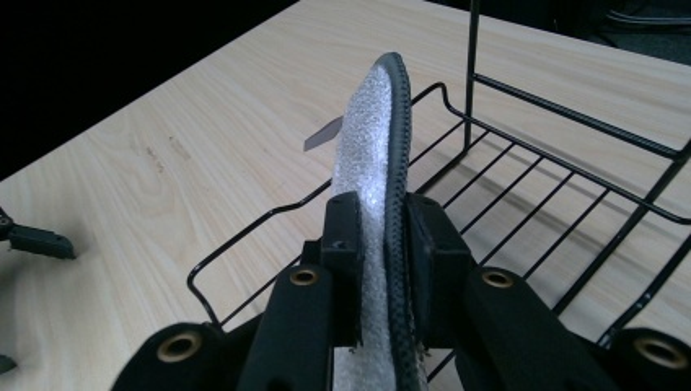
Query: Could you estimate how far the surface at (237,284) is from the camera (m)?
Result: Close to 0.232 m.
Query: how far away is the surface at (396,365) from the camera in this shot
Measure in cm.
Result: I'd say 7.9 cm.
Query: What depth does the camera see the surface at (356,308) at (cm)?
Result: The depth is 7.8 cm.
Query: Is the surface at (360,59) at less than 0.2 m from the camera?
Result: no
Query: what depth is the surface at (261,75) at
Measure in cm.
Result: I'd say 38.4 cm.
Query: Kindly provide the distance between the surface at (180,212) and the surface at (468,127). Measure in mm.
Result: Around 228 mm.
